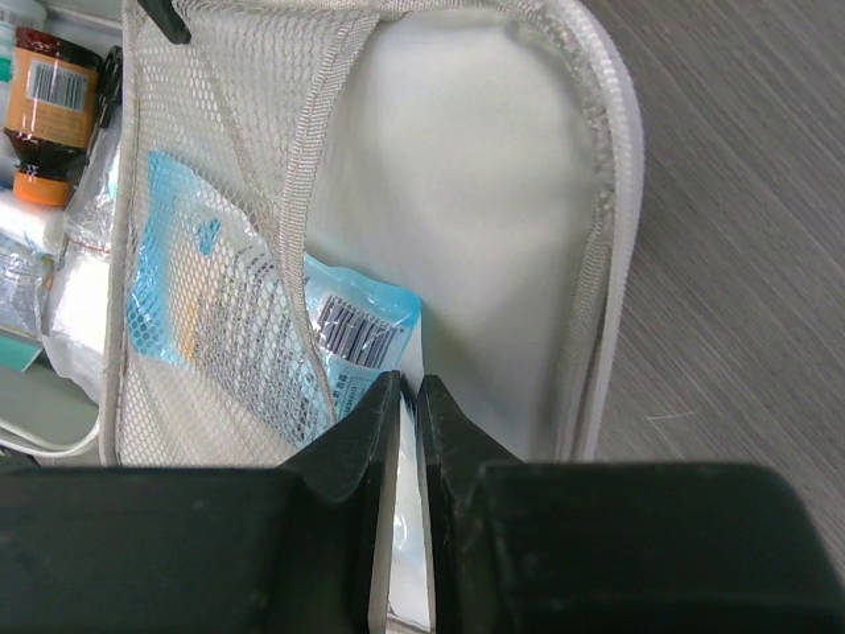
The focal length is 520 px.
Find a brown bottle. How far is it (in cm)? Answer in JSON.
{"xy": [48, 128], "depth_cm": 31.6}
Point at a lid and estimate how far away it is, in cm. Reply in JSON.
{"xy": [40, 190], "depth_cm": 32.7}
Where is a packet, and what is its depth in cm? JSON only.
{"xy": [206, 309], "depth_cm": 20.4}
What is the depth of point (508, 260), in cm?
13.3
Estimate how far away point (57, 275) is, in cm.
34.5
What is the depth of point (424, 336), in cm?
15.5
